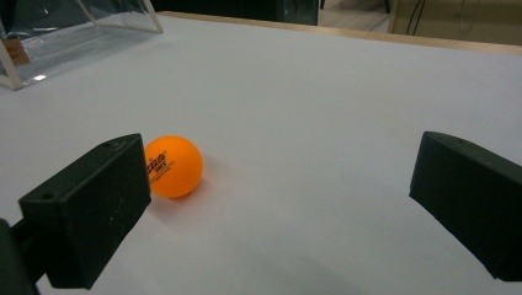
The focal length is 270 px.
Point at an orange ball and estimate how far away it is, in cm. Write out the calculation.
Position in the image: (172, 156)
Edge pixels: (174, 135), (174, 197)
Apparent size = 197 - 135 = 62 px
Physical size ~ 3.8 cm
Distance = focal length * physical size / apparent size = 270 * 3.8 / 62 = 16.5 cm
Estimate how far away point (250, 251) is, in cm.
14.5
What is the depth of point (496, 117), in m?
0.221
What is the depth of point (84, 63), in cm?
40.1
